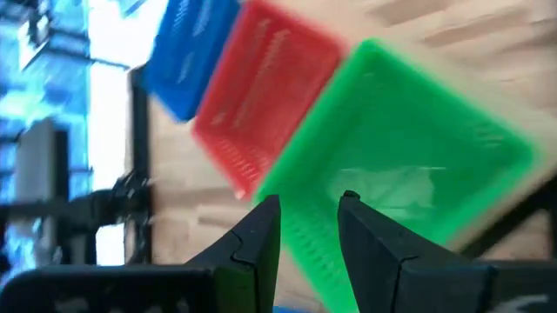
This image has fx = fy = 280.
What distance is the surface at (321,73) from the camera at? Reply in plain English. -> 26.9 centimeters from the camera.
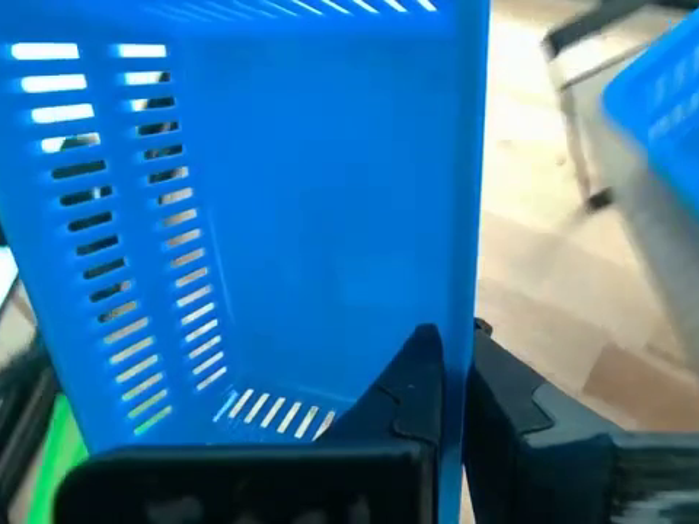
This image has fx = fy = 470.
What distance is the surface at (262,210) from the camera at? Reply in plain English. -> 18.9 centimeters from the camera.
